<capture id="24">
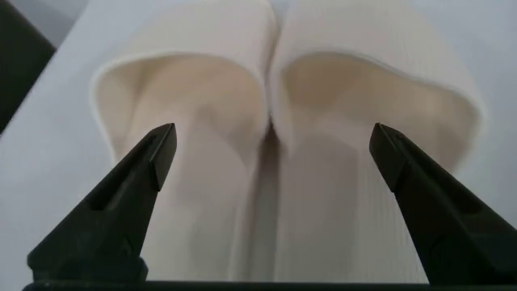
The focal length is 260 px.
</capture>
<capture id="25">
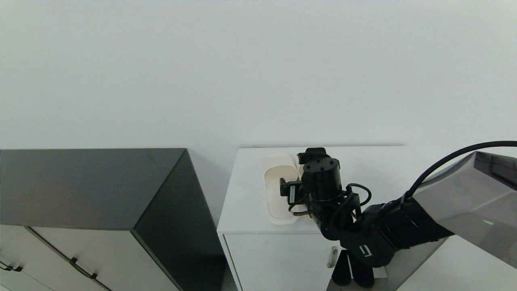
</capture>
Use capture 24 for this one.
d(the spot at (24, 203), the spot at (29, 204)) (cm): 0.4
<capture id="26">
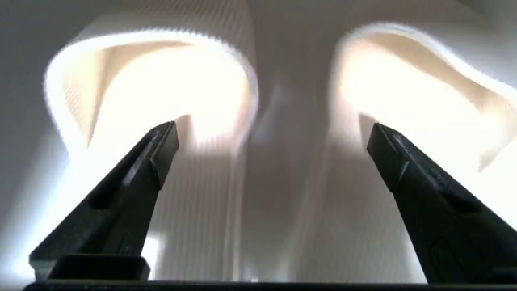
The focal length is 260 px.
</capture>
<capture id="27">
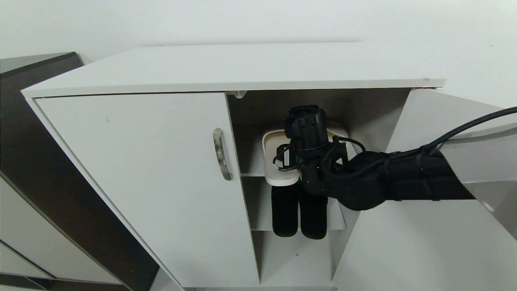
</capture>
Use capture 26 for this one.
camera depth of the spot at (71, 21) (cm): 18.6
